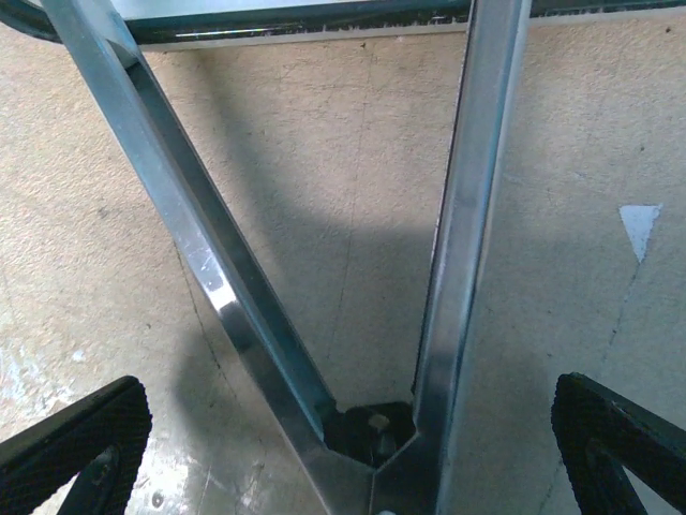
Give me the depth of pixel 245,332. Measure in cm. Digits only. 8
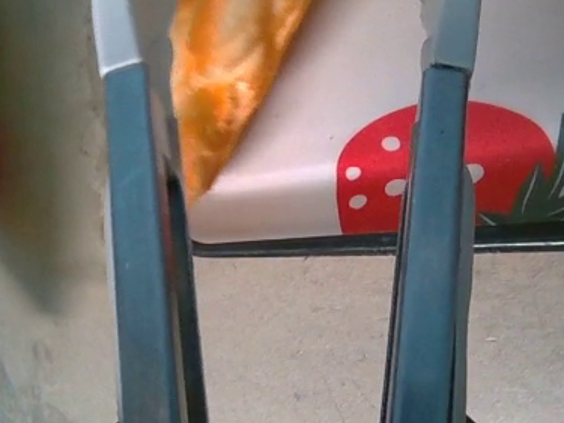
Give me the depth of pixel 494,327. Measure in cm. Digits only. 16
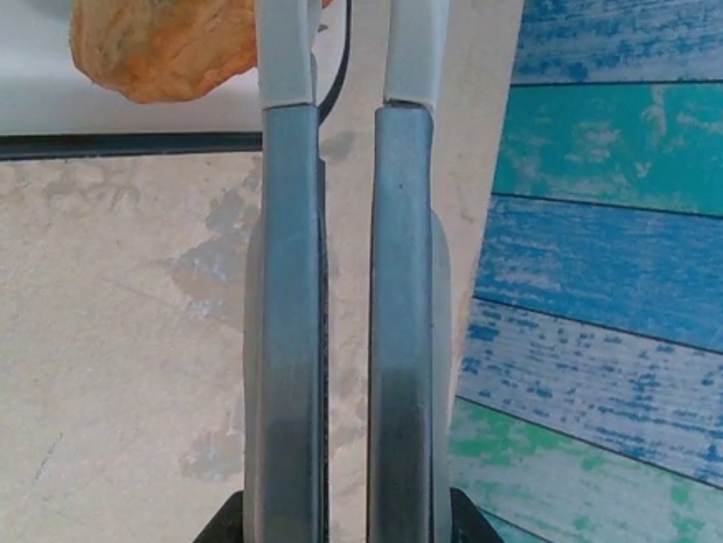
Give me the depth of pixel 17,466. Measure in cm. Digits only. 21
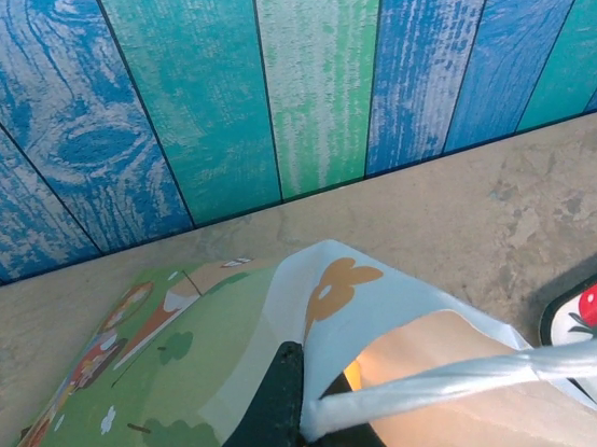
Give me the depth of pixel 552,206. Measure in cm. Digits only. 41
